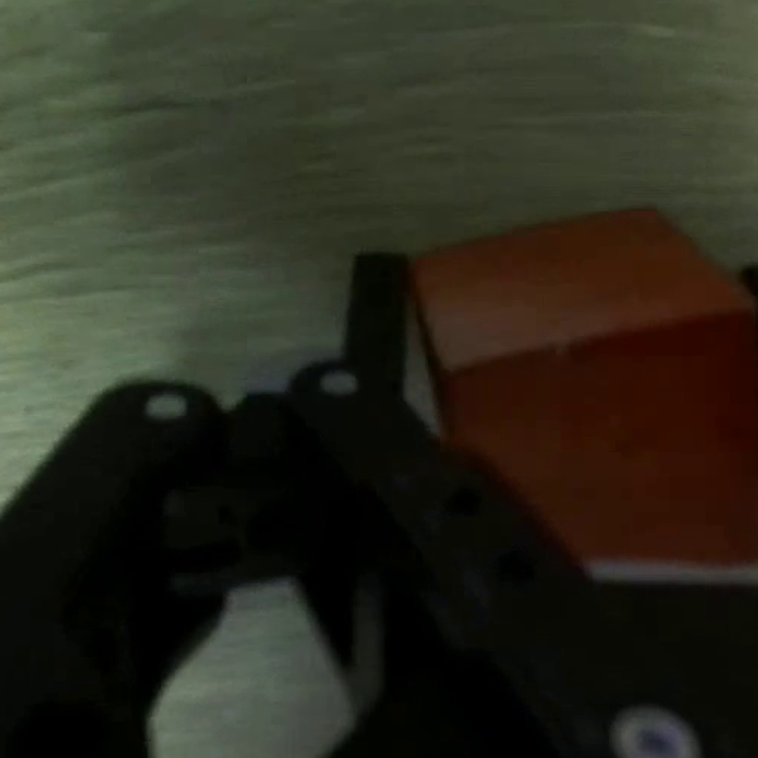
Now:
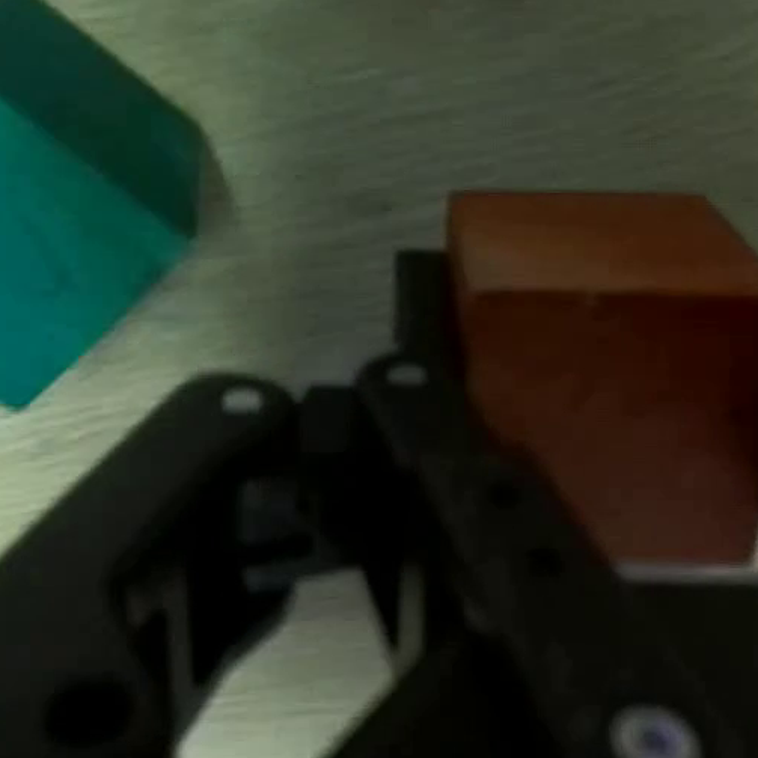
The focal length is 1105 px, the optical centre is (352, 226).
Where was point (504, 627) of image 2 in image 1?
on the gripper
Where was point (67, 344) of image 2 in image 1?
out of view
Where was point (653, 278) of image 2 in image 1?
moved
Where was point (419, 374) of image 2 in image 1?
on the gripper
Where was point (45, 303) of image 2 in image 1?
out of view
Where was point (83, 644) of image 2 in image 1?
on the gripper
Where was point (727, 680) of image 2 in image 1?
on the gripper
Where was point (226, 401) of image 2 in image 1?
on the gripper
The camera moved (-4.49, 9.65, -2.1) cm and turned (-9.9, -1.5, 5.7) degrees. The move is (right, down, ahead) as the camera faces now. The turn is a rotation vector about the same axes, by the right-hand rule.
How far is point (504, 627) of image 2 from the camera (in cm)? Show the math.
Same point in image 1: it moves with the camera, so can't triangulate
Depth by eye ≈ 8.0 cm
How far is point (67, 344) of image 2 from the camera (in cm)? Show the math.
Same point in image 1: out of view, so can't triangulate
Depth by eye ≈ 19.8 cm
